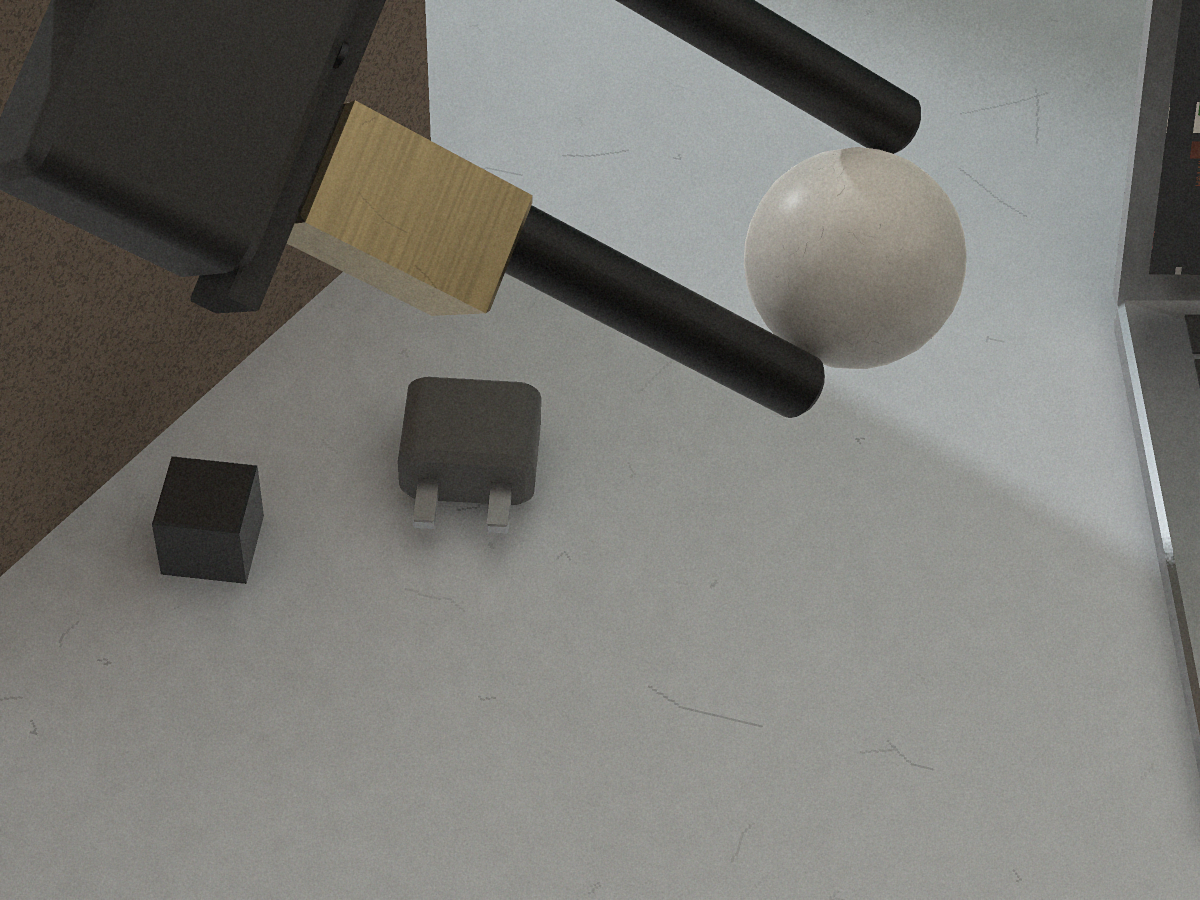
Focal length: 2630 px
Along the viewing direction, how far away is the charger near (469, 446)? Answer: ~78.7 cm
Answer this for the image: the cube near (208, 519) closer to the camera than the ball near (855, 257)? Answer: no
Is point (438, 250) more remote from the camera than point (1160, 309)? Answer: no
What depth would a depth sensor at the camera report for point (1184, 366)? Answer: ~82.8 cm
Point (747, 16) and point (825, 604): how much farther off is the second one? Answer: ~29.4 cm
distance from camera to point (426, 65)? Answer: ~84.3 cm
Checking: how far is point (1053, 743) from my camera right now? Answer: ~75.1 cm
